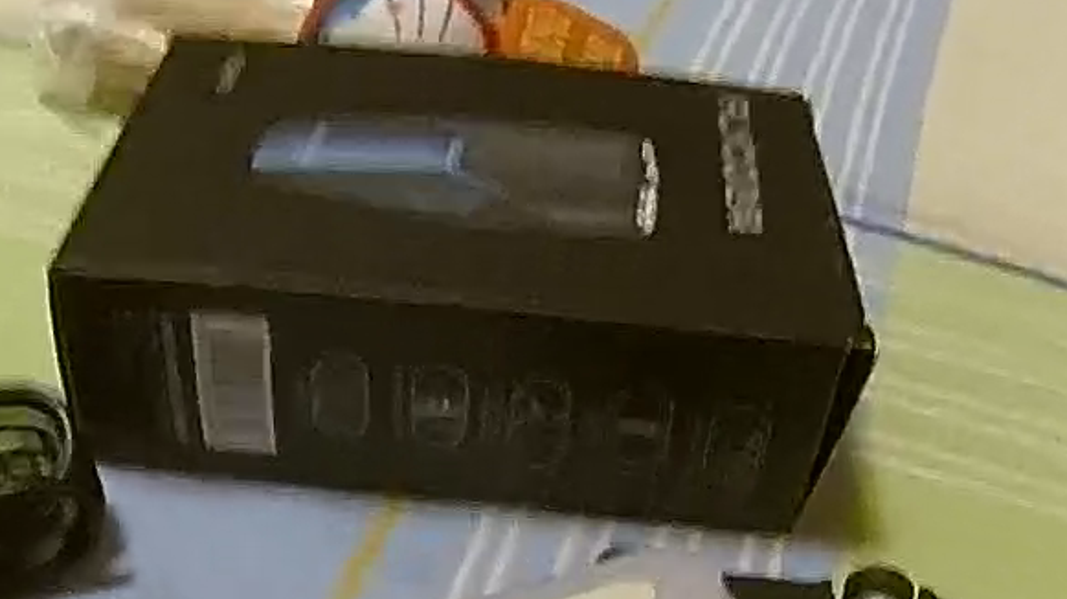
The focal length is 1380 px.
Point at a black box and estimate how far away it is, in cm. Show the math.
Location: (331, 265)
Opposite edges: (64, 238), (866, 320)
Apparent size = sqrt((866 - 64)^2 + (320 - 238)^2) = 806 px
Physical size ≈ 12.4 cm
Distance = focal length * physical size / apparent size = 1380 * 12.4 / 806 = 21.2 cm
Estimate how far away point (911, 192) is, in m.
0.30
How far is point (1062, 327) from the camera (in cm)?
27.1
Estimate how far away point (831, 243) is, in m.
0.21
